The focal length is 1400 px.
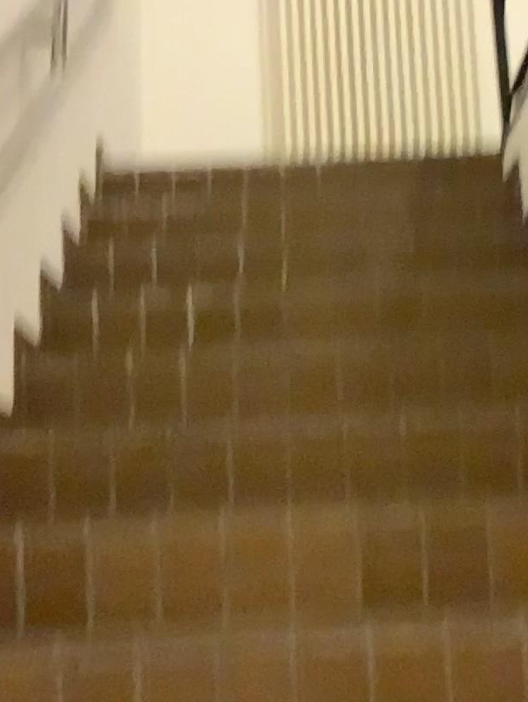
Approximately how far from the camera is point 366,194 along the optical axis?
4356 millimetres

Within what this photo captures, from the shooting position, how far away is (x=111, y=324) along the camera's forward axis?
342 cm

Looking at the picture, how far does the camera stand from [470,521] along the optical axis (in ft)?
7.74

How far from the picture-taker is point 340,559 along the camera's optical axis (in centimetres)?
226

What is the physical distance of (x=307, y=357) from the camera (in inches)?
123

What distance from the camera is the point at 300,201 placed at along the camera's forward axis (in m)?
4.36

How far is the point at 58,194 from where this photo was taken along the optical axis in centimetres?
382

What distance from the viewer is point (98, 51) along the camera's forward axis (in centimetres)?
440

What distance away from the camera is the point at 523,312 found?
10.8 feet

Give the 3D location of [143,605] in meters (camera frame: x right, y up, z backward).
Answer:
(-0.18, -0.39, -2.15)
